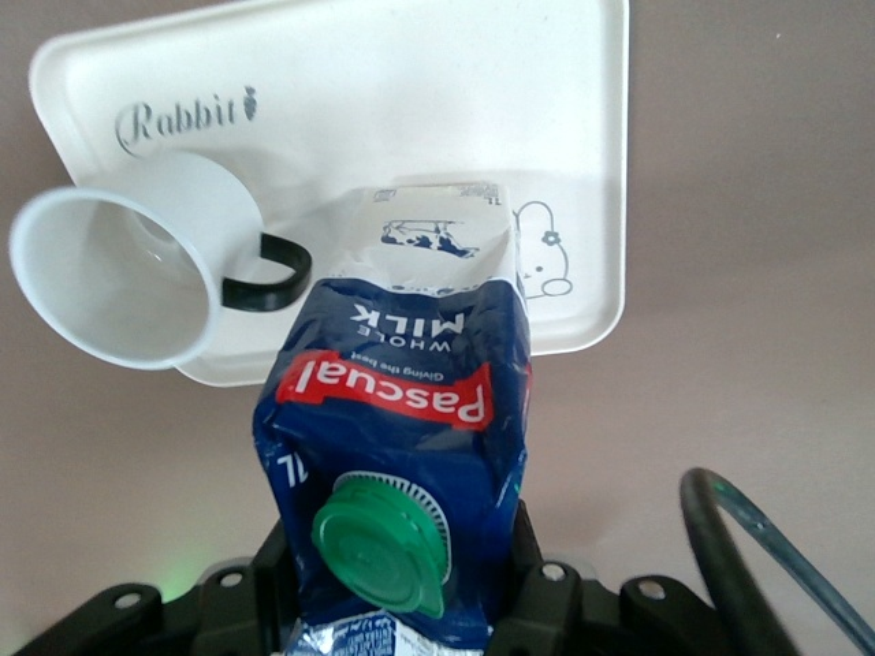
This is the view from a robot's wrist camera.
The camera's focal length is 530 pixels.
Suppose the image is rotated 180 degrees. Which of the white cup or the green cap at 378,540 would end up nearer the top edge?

the green cap

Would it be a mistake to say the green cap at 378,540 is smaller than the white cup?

no

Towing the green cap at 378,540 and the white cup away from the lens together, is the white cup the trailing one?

no

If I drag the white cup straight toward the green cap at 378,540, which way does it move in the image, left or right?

right

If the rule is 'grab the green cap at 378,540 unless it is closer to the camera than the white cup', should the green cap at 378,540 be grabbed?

no

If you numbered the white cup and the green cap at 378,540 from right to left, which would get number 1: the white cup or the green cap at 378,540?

the green cap

